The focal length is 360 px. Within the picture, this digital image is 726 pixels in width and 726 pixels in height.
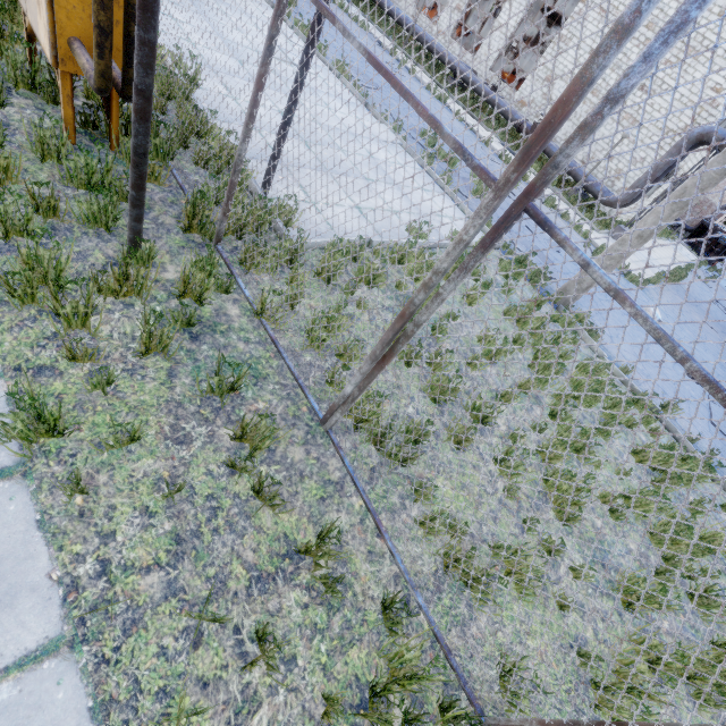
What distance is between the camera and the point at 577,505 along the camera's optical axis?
4082mm

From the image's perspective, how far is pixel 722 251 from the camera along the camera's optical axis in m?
38.4

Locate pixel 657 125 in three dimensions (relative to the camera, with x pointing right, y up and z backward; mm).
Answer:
(16105, 13002, -19859)

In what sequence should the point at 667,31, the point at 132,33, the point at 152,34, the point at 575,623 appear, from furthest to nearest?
the point at 575,623 > the point at 132,33 > the point at 152,34 > the point at 667,31

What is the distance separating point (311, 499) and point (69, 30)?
4704 mm

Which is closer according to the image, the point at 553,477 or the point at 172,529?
the point at 172,529

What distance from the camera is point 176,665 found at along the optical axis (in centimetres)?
201

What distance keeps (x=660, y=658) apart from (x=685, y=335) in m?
13.8

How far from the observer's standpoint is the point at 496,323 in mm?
6422

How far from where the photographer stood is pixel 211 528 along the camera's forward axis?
8.14 feet

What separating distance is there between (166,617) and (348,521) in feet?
4.46

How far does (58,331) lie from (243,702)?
8.93 ft

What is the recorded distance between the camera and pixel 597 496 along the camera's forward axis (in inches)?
188

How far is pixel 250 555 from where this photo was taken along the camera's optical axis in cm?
250

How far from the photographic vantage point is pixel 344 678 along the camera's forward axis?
7.67ft

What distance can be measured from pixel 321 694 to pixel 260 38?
44.3 ft

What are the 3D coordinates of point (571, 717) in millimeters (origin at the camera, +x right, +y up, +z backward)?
(1661, -2829, -2896)

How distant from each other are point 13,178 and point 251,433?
3.34 meters

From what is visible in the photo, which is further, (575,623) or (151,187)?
(151,187)

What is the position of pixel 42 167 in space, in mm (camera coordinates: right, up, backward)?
(-3211, 1960, -3637)

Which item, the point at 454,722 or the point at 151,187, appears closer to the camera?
the point at 454,722

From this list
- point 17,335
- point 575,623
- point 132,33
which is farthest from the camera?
point 575,623

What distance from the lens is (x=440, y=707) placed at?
2.46 m
